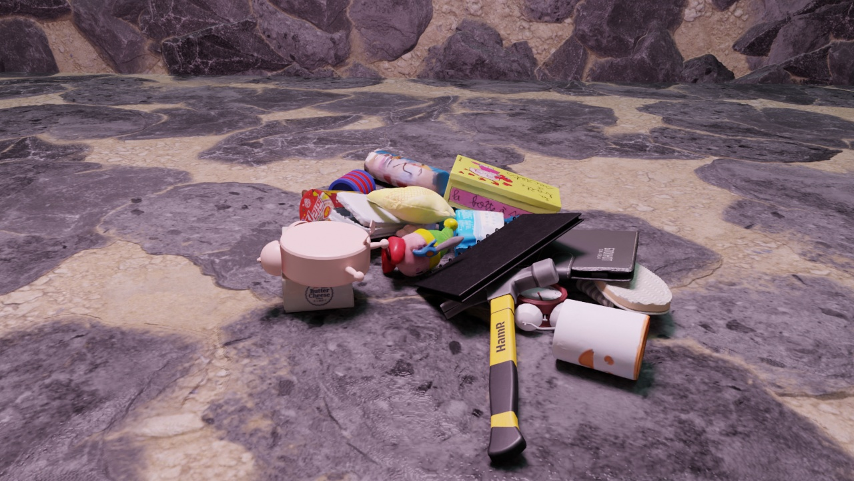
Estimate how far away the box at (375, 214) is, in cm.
113.3
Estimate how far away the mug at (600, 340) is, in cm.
78.2
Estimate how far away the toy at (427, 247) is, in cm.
100.0
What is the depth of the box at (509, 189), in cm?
120.7
